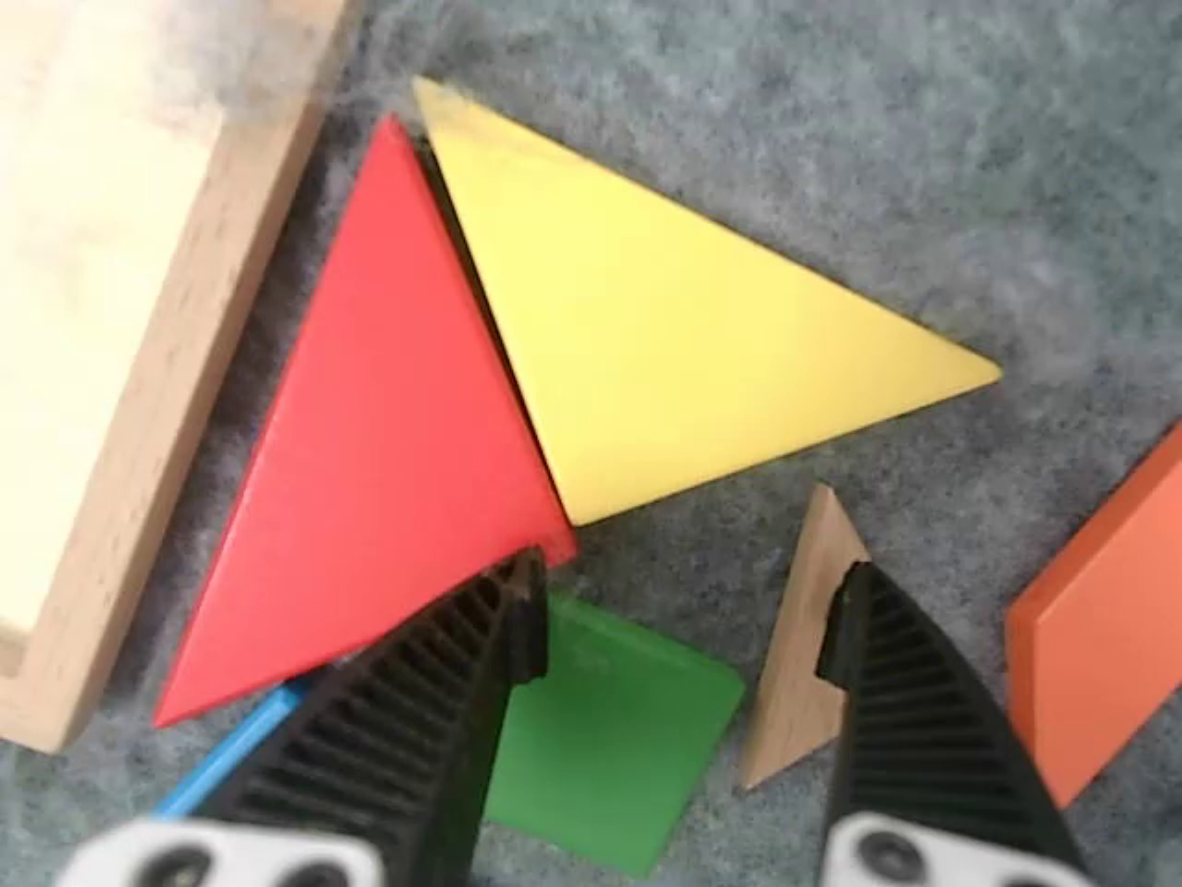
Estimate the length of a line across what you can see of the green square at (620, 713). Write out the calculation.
Real size ≈ 3.6 cm
Edge pixels: (567, 851), (653, 630)
Size in the image = sqrt((653 - 567)^2 + (851 - 630)^2) = 237 px
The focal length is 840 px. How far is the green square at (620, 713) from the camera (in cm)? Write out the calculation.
Depth = focal length * real size / size in the image = 840 * 3.6 / 237 = 12.8 cm
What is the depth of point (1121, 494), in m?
0.135
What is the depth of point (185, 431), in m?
0.122
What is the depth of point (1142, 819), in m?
0.143
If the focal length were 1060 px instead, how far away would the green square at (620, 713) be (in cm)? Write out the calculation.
Depth = focal length * real size / size in the image = 1060 * 3.6 / 237 = 16.1 cm
